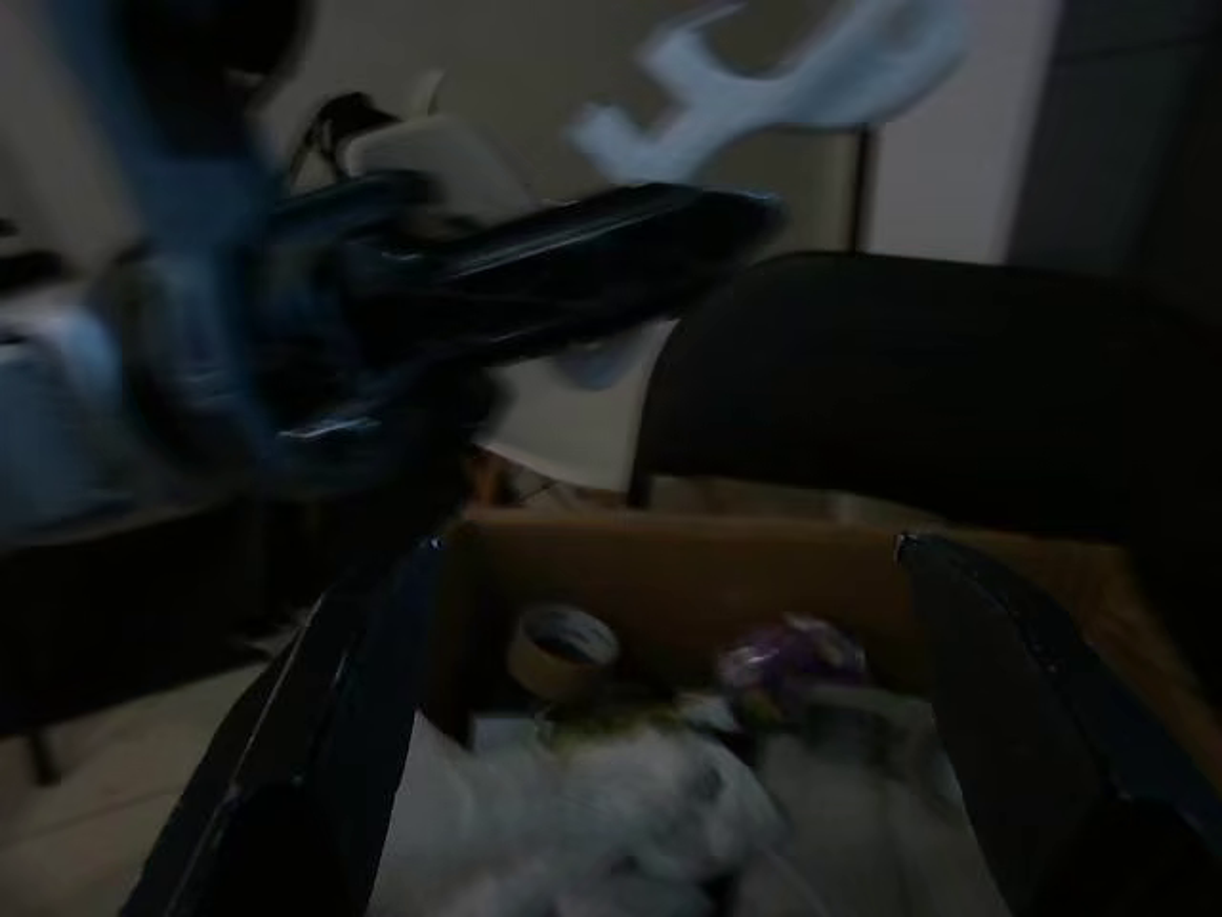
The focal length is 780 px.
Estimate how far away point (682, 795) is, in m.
0.342
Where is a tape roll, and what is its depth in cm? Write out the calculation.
Pixel: (562, 650)
Endpoints: (518, 625), (601, 680)
Size in the image = sqrt((601 - 518)^2 + (680 - 625)^2) = 100 px
Real size: about 6.2 cm
Depth = focal length * real size / size in the image = 780 * 6.2 / 100 = 48.4 cm
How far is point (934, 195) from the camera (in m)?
0.551
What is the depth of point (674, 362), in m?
0.572
